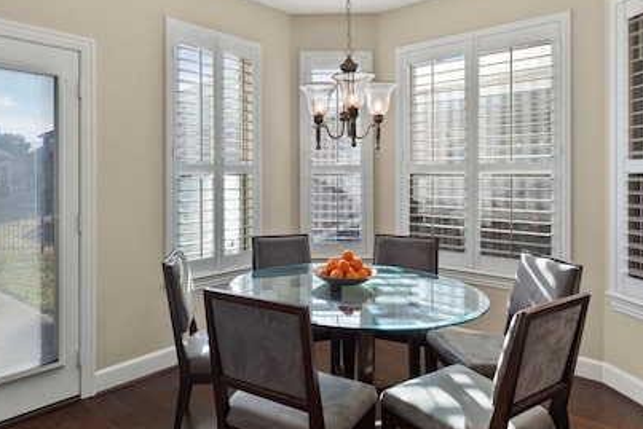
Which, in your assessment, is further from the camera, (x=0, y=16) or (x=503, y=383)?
(x=0, y=16)

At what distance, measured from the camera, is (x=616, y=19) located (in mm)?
3245

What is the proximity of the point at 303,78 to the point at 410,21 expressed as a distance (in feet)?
3.37

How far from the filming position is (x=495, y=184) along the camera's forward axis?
3886mm

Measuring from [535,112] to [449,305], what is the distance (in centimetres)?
193

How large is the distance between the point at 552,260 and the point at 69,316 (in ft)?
8.84

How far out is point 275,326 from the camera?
1753 mm

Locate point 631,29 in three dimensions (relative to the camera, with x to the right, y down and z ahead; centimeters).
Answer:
(187, -115, 317)

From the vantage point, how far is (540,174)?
12.2ft

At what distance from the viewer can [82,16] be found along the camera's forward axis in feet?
8.97

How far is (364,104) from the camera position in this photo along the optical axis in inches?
105

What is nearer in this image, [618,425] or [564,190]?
[618,425]

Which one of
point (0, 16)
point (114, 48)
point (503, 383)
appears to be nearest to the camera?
point (503, 383)

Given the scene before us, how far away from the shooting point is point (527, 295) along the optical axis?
112 inches

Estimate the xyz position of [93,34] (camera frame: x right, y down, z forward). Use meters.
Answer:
(-1.41, -1.12, 2.79)

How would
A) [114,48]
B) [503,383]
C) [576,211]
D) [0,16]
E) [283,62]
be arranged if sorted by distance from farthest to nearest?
[283,62], [576,211], [114,48], [0,16], [503,383]

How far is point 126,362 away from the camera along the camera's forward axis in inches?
124

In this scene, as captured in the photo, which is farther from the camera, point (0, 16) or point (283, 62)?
point (283, 62)

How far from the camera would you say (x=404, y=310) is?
2.34 m

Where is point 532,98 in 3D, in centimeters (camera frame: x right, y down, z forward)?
(149, -85, 368)

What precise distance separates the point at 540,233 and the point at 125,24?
10.5 ft

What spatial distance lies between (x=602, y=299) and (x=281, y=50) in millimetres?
3055

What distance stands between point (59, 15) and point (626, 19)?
11.3 feet
